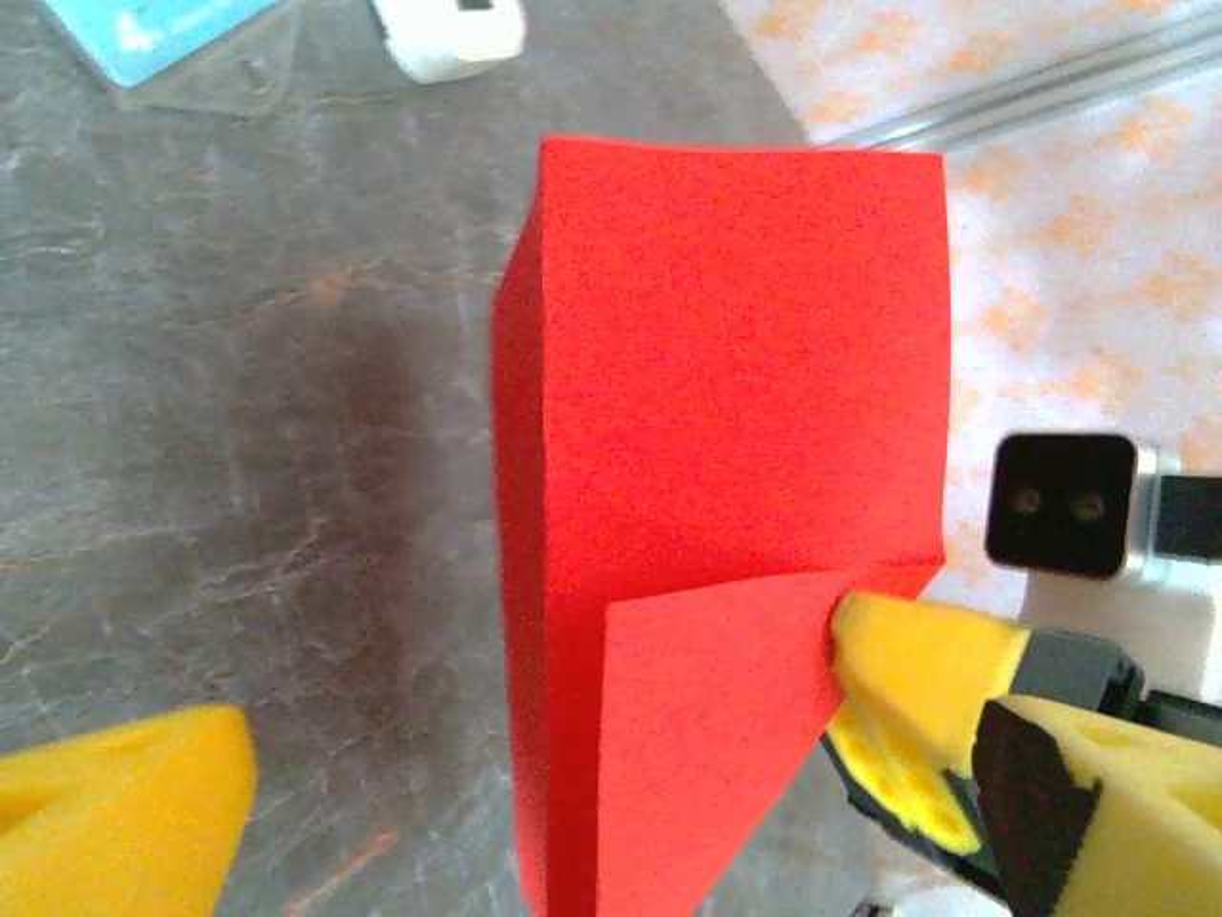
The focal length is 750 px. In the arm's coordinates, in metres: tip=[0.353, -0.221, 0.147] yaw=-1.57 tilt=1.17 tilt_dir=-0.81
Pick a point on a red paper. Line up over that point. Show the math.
Red paper: pixel (722, 323)
Where the gripper would land: (80, 701)
Gap right in the picture: about 0.054 m
Gap up in the picture: about 0.077 m
Picture right, in the arm's axes = (cos(yaw), sin(yaw)) = (cos(-1.57), sin(-1.57)) = (0.001, -1.000)
Picture up, in the arm's axes = (-sin(yaw), cos(yaw)) = (1.000, 0.001)
Move = gap right * picture right + gap up * picture up = 0.054 * (0.001, -1.000) + 0.077 * (1.000, 0.001) = (0.077, -0.054) m
Target = tip + move = (0.353, -0.221) + (0.077, -0.054) = (0.430, -0.275) m
Distance to move = sqrt(0.077^2 + (-0.054)^2) = 0.094 m
Lined up already (within 0.02 m)? 0.094 >= 0.02, so no
